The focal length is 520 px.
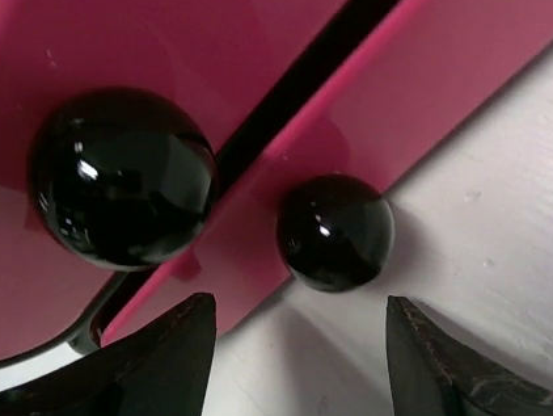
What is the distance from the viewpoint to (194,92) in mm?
101

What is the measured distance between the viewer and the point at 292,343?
0.178m

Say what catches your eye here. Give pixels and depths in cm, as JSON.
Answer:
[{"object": "pink drawer", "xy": [471, 41], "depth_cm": 11.6}]

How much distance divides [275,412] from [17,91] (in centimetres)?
13.6

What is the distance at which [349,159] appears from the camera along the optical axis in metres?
0.133

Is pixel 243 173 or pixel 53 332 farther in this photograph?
pixel 53 332

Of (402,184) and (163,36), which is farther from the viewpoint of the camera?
(402,184)

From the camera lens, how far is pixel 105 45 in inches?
3.42

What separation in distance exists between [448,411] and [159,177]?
58 millimetres

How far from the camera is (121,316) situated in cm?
15.3

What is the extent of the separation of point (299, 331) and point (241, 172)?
0.075 metres

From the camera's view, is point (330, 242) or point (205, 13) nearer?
point (205, 13)

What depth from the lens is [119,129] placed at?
8.6 cm

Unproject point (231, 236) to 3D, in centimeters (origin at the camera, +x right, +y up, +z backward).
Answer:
(-1.2, -0.8, -14.0)

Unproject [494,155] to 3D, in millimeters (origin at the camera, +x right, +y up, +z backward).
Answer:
(61, 15, -141)

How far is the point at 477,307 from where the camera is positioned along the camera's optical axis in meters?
0.137

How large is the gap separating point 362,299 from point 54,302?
0.089 metres

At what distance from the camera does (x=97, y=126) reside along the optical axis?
86 millimetres
